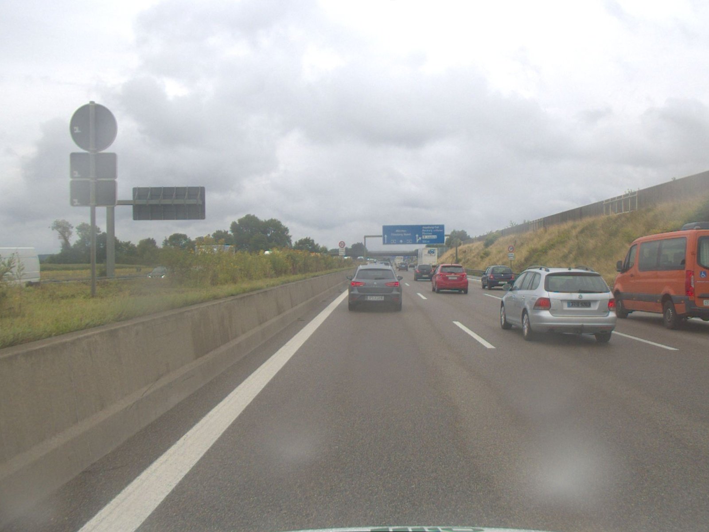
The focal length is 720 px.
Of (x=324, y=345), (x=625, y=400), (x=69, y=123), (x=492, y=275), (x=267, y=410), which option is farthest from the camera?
(x=492, y=275)

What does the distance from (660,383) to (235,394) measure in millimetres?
5411

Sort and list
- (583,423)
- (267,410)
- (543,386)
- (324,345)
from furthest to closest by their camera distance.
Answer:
1. (324,345)
2. (543,386)
3. (267,410)
4. (583,423)

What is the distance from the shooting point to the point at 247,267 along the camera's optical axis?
923 inches

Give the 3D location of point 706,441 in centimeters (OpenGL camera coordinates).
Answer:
(307, -146, -610)

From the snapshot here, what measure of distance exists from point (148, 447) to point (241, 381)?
3427mm

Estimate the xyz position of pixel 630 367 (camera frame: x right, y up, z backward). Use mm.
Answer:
(4173, -1464, -10655)

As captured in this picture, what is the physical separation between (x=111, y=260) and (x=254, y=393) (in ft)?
206

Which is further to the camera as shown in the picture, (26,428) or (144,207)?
(144,207)

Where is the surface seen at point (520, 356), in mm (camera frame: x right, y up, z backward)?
(2831, -1464, -12085)

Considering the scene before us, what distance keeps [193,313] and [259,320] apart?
464 centimetres

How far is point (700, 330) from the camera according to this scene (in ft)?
53.0

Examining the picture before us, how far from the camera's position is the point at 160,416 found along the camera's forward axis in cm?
704

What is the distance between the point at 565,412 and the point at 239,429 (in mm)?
3341

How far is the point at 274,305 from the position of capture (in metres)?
15.7

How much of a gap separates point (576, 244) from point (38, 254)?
5320 cm

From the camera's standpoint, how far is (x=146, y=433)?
6.47m

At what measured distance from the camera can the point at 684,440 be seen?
6.26 meters

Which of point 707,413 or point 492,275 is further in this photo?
point 492,275

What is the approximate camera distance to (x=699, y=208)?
43.1 meters

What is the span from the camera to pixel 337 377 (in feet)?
31.6

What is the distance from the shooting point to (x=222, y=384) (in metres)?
8.94

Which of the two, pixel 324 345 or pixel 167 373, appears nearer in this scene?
pixel 167 373
